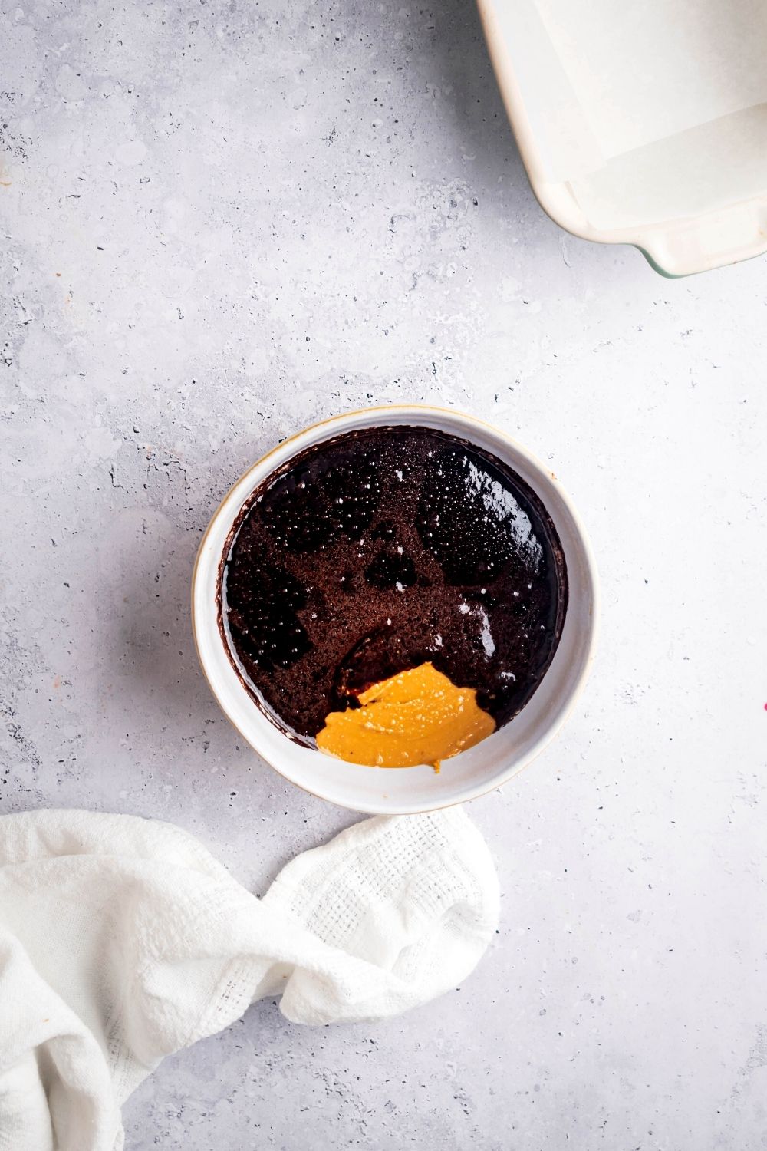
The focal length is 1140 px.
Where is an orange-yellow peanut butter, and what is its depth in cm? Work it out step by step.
Location: (407, 720)
Edge pixels: (317, 739), (485, 711)
Size in pixels = √((485 − 317)² + (739 − 711)²) = 170 px
True size ≈ 7.8 cm
Depth = focal length × true size / size in pixels = 1140 × 7.8 / 170 = 52.3 cm
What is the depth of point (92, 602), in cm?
54.7
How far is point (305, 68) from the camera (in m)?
0.535
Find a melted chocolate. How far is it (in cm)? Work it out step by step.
Location: (389, 575)
Edge pixels: (220, 596), (561, 555)
Size in pixels = √((561 − 220)² + (596 − 555)²) = 343 px
True size ≈ 15.4 cm
Depth = focal length × true size / size in pixels = 1140 × 15.4 / 343 = 51.2 cm
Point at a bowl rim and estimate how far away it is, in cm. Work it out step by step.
Location: (374, 423)
Edge pixels: (319, 423), (508, 778)
Size in pixels = √((508 − 319)² + (778 − 423)²) = 402 px
True size ≈ 17.5 cm
Depth = focal length × true size / size in pixels = 1140 × 17.5 / 402 = 49.6 cm
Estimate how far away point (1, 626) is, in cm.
54.7
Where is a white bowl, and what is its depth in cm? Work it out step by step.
Location: (478, 756)
Edge pixels: (248, 739), (582, 529)
Size in pixels = √((582 − 248)² + (739 − 529)²) = 395 px
True size ≈ 17.5 cm
Depth = focal length × true size / size in pixels = 1140 × 17.5 / 395 = 50.5 cm
